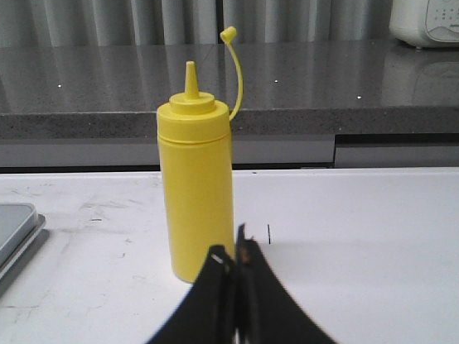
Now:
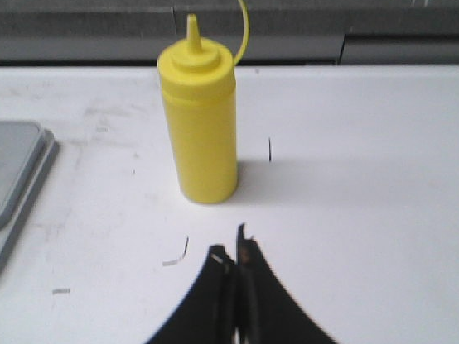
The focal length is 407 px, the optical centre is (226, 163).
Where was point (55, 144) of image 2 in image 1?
[45, 230]
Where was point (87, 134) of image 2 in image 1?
[80, 223]
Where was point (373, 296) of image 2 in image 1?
out of view
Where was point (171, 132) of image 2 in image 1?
[166, 185]
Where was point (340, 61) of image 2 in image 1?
[333, 164]
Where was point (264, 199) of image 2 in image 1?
hidden
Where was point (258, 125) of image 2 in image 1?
[257, 212]
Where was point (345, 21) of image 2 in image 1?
[335, 122]
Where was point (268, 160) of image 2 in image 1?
[267, 242]
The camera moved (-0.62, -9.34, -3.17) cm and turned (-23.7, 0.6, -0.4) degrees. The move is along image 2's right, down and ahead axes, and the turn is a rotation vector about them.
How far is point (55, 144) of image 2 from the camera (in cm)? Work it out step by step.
Same point in image 1: (45, 230)
Lens distortion: small
Corrected for the turn = (45, 230) rotated by (23.7, -0.6, 0.4) degrees = (36, 57)
Parallax in y = 57 - 144 = -87 px
Pixels from centre = 57 - 163 = -106 px
Depth = (focal length * move down - pixels from centre * move ahead) / parallax = (407 * (-9.34) - (-106) * (-3.17)) / (-87) = (-3801.38 - 336.02) / (-87) = -4137.4 / (-87) = 47.6 cm
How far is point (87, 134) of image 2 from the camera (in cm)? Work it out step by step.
Same point in image 1: (80, 223)
Lens distortion: small
Corrected for the turn = (80, 223) rotated by (23.7, -0.6, 0.4) degrees = (71, 50)
Parallax in y = 50 - 134 = -84 px
Pixels from centre = 50 - 163 = -113 px
Depth = (focal length * move down - pixels from centre * move ahead) / parallax = (407 * (-9.34) - (-113) * (-3.17)) / (-84) = (-3801.38 - 358.21) / (-84) = -4159.59 / (-84) = 49.5 cm
